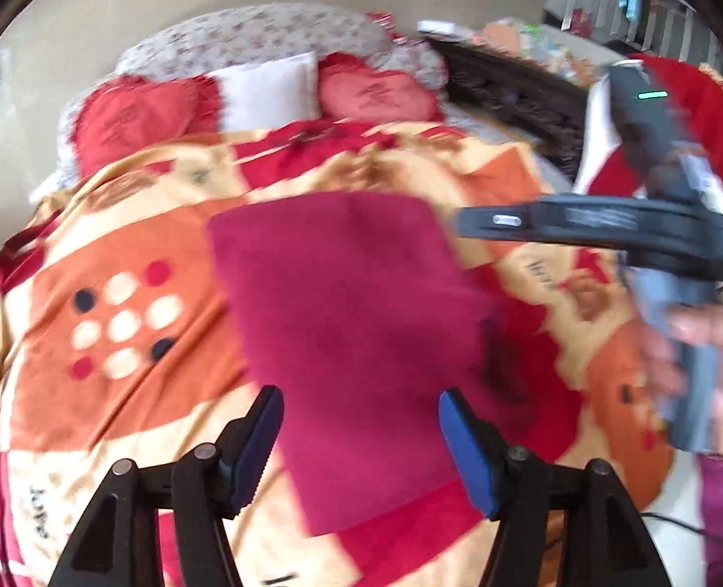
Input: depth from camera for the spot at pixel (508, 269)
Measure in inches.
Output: 13.8 inches
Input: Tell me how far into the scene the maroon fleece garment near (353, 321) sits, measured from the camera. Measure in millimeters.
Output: 197 millimeters
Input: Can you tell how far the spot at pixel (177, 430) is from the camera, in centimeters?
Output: 19.1 centimeters
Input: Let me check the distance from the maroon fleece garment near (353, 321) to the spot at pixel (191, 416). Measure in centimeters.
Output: 15.2 centimeters
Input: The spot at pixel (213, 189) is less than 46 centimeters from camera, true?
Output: Yes
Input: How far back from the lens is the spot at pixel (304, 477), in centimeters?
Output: 15.2 centimeters
